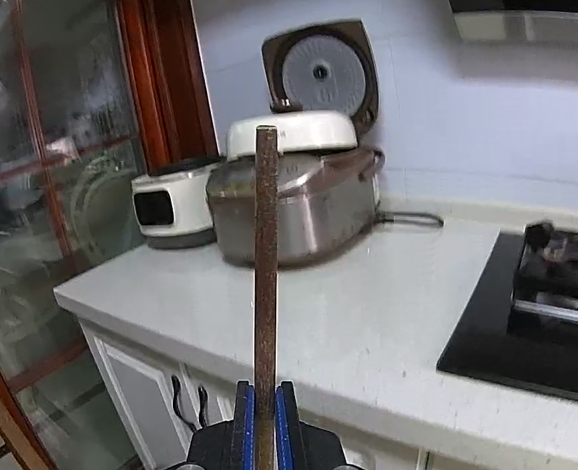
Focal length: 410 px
> Please report the distance between the lens and the surface at (x=196, y=338). In millimeters, please.
522 mm
> How far is the surface at (x=196, y=338) to the surface at (x=348, y=73) in millimeters?
622 mm
> Tell me the distance from the viewpoint to the surface at (x=306, y=89). In millimeters, please.
888 mm
> The surface at (x=348, y=73) and the surface at (x=324, y=321): which one is nearer to the camera?
The surface at (x=324, y=321)
